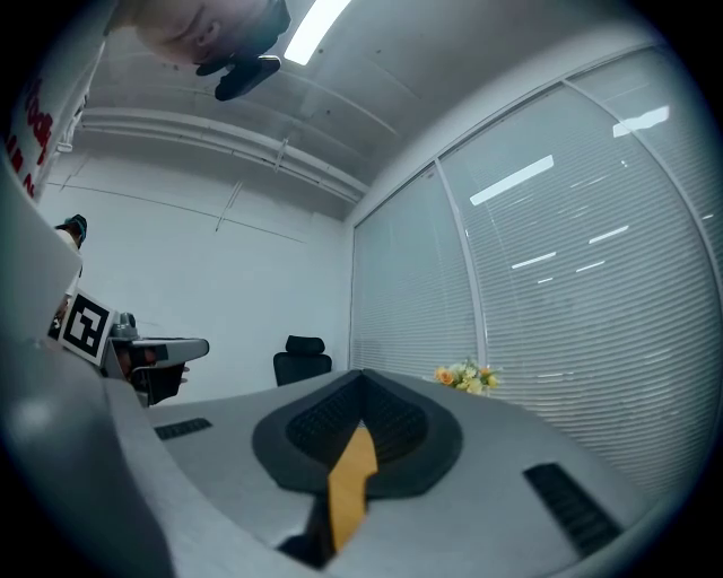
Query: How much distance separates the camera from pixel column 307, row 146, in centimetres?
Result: The camera is 167.0 cm from pixel column 307, row 146.
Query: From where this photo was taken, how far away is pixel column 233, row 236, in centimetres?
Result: 129.9 cm.
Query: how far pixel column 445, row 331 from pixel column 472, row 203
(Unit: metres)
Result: Roughly 0.674 m.
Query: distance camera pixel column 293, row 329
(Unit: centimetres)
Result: The camera is 141.1 cm from pixel column 293, row 329.
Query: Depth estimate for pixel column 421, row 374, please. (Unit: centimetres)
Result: Around 82.6 cm.
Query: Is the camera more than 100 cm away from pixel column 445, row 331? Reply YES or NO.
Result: NO
